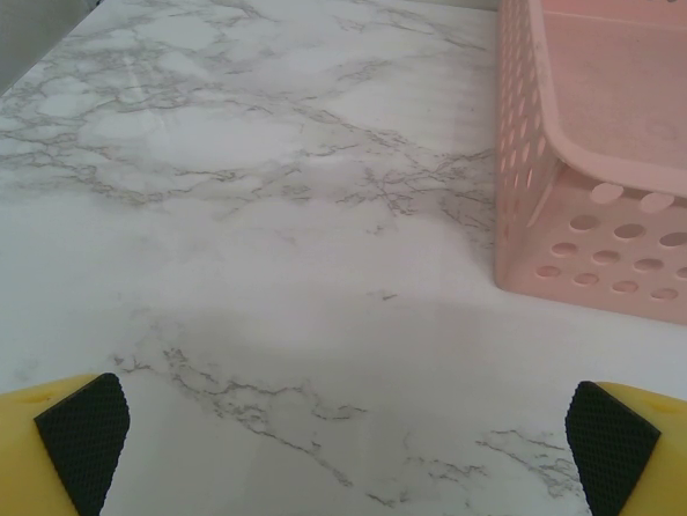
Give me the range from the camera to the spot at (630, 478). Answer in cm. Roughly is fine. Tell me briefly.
From where the picture was taken, the spot at (630, 478) is about 8 cm away.
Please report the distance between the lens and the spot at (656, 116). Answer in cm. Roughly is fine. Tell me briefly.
In this image, the depth of the spot at (656, 116) is roughly 27 cm.
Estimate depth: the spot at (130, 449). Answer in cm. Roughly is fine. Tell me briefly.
Looking through the camera, the spot at (130, 449) is about 15 cm away.
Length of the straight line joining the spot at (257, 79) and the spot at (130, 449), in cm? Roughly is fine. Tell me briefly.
The distance separating the spot at (257, 79) and the spot at (130, 449) is roughly 22 cm.
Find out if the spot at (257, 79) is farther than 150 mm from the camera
Yes.
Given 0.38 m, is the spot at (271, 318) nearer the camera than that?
Yes.
